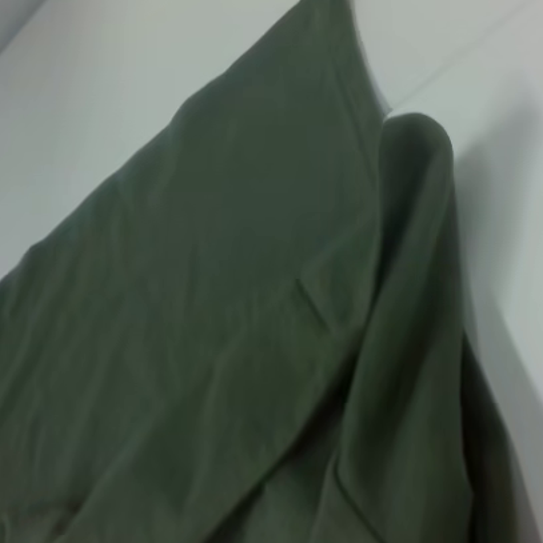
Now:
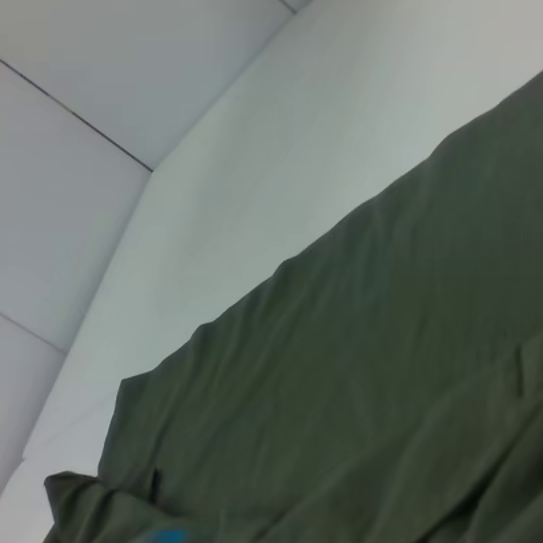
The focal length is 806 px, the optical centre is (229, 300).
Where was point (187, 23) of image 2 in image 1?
out of view
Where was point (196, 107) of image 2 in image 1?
out of view
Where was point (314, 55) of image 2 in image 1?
[11, 130]
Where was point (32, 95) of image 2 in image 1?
out of view
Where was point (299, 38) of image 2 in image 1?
out of view
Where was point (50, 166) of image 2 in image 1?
out of view
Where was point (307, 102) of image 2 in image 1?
[9, 191]
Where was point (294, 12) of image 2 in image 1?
out of view
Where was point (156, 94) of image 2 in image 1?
out of view
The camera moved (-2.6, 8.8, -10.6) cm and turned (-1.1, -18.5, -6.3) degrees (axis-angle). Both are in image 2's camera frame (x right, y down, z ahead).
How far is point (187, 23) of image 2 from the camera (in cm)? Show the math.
In image 1: out of view, so can't triangulate
Estimated depth: about 117.8 cm
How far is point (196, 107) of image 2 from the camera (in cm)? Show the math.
In image 1: out of view, so can't triangulate
Estimated depth: about 128.8 cm
